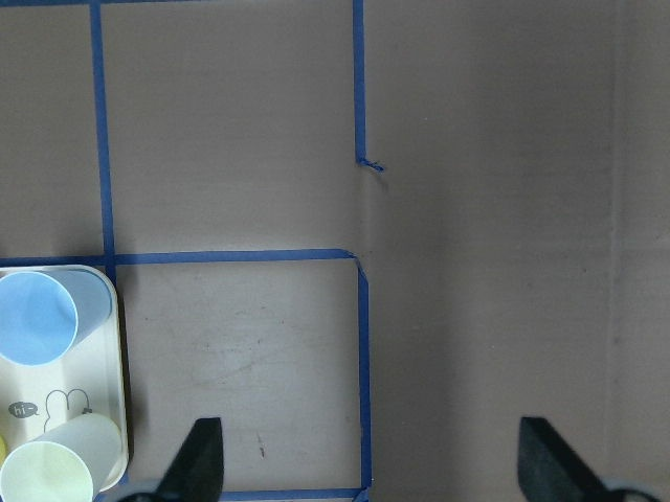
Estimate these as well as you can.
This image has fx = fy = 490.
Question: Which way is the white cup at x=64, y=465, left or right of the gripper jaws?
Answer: Left for the white cup at x=64, y=465.

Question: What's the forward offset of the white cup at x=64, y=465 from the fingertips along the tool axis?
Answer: About 11.5 inches.

